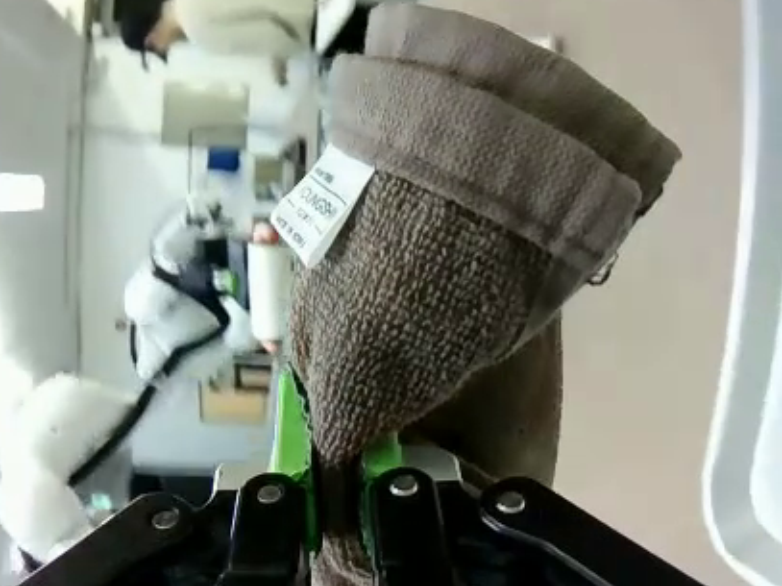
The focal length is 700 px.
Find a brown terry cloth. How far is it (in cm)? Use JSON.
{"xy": [521, 171], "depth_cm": 10.7}
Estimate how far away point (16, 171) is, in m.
4.24
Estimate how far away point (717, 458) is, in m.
0.30
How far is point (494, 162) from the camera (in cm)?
10.8
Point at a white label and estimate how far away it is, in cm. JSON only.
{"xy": [312, 216], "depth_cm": 12.3}
